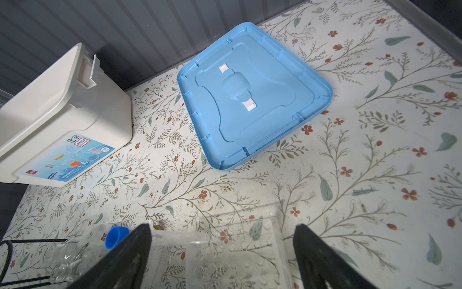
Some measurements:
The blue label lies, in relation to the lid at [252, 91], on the left side of it in the image.
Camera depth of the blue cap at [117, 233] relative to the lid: closer.
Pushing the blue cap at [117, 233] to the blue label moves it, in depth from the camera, farther
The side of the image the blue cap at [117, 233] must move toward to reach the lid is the right.
